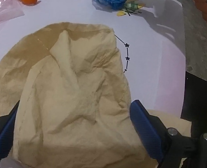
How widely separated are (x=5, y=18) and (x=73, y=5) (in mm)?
100

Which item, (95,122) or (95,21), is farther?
(95,21)

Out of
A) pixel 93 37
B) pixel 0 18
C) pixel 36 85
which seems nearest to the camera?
pixel 36 85

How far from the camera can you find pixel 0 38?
0.421ft

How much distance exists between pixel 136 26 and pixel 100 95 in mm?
110

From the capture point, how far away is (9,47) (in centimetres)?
12.6

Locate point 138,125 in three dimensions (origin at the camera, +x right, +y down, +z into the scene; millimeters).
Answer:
(26, 30, 97)

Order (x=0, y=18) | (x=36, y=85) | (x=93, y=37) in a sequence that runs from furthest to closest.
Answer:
(x=0, y=18) → (x=93, y=37) → (x=36, y=85)

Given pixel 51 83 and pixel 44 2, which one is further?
pixel 44 2

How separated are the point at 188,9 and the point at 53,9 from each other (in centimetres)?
149.2

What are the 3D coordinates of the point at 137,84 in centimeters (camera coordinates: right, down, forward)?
(3.3, 0.1, 13.6)

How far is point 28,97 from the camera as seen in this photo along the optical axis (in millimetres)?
86

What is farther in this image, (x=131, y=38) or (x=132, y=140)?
(x=131, y=38)

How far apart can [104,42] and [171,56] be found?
0.10 meters

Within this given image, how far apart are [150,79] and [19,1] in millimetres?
209

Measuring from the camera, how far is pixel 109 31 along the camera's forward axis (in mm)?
117

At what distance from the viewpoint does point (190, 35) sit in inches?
36.30

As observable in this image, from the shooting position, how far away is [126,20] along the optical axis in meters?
0.17

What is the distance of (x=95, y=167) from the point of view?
0.283 feet

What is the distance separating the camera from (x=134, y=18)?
0.17 metres

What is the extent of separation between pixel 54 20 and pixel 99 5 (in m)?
0.07

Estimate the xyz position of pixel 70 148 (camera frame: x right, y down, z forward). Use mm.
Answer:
(-20, 44, 85)

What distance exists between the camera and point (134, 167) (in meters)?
0.09
